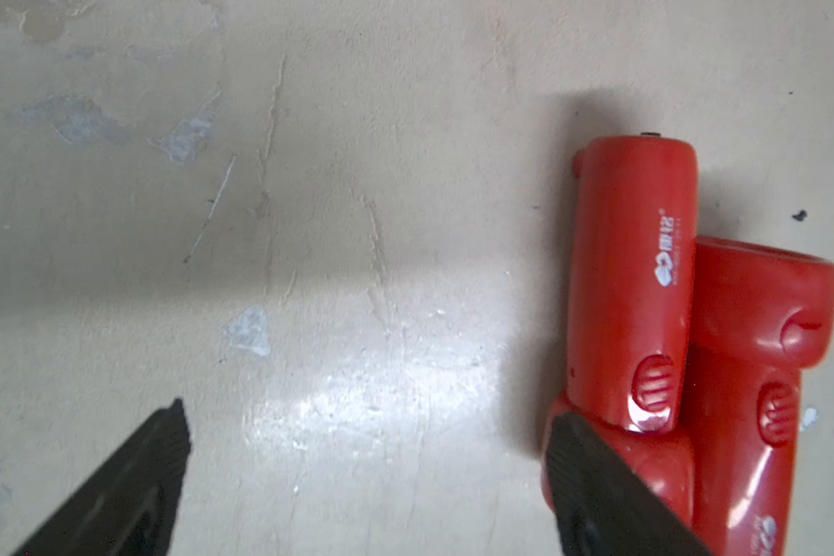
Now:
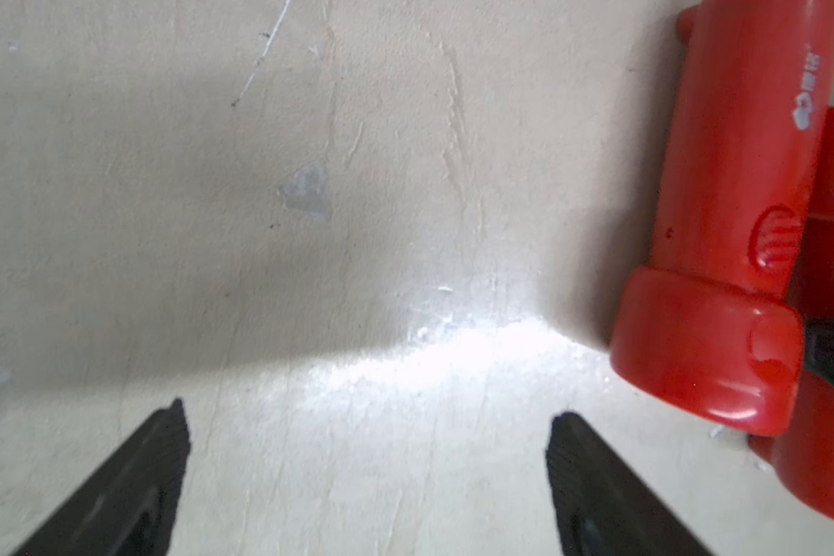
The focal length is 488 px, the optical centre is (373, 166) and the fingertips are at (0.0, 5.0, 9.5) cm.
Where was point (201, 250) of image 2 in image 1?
[162, 384]
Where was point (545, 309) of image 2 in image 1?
[467, 424]
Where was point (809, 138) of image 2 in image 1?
[675, 291]
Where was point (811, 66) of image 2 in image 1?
[667, 228]
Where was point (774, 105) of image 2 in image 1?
[638, 265]
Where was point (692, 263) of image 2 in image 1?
[590, 402]
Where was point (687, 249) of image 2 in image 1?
[586, 389]
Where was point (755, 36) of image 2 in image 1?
[622, 198]
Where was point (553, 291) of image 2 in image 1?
[474, 408]
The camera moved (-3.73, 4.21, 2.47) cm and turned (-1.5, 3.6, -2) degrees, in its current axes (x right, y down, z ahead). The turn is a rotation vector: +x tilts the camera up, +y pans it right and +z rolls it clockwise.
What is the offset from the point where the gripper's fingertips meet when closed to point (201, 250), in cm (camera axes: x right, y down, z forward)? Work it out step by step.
Match in image 1: (162, 384)
Lens distortion: small, but non-square pixels can throw off triangulation
Estimated depth ≈ 14.5 cm
Right of the camera ≈ -5.1 cm
Down from the camera ≈ 2.3 cm
Offset = (right, down, depth) - fingertips = (-5.1, 2.3, 14.5) - (0.0, 5.0, 9.5) = (-5.1, -2.7, 5.0) cm
Would the fingertips close on that exact spot? no
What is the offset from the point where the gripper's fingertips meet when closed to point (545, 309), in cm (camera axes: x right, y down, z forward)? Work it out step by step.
Match in image 1: (467, 424)
Lens distortion: small
Corrected for the turn = (467, 424) rotated by (1.5, -3.6, 2) degrees = (426, 408)
Parallax in x = 426 - 545 = -119 px
Pixels from centre = 426 - 373 = 53 px
Depth = (focal length × move right - pixels from centre × move ahead) / parallax = (488 × (-3.73) - 53 × 2.47) / (-119) = (-1820.24 - 130.91) / (-119) = -1951.15 / (-119) = 16.4 cm
Right of the camera ≈ 5.8 cm
Down from the camera ≈ 4.5 cm
Offset = (right, down, depth) - fingertips = (5.8, 4.5, 16.4) - (0.0, 5.0, 9.5) = (5.8, -0.5, 6.9) cm
Would the fingertips close on that exact spot? no
